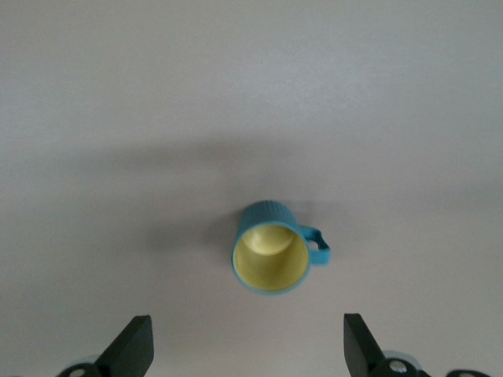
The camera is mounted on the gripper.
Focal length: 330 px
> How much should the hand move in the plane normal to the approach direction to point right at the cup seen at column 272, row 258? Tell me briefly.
Go 0.016 metres to the right and 0.044 metres down.
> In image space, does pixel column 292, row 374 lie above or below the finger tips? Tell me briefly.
In the camera image, pixel column 292, row 374 is below the finger tips.
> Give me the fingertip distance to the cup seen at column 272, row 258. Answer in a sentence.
The cup seen at column 272, row 258 lies roughly 0.255 metres from the fingertips.
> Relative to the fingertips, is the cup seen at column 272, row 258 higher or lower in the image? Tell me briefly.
The cup seen at column 272, row 258 is higher in the image.
